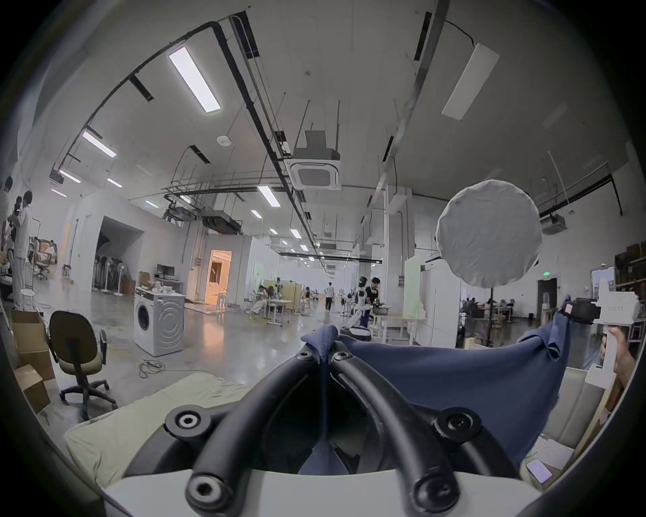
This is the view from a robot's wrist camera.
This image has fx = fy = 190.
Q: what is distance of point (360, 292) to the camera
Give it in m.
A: Approximately 4.20 metres.
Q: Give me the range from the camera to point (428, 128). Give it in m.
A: 3.65 metres or so.
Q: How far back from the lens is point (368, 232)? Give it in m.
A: It's about 8.04 metres away.
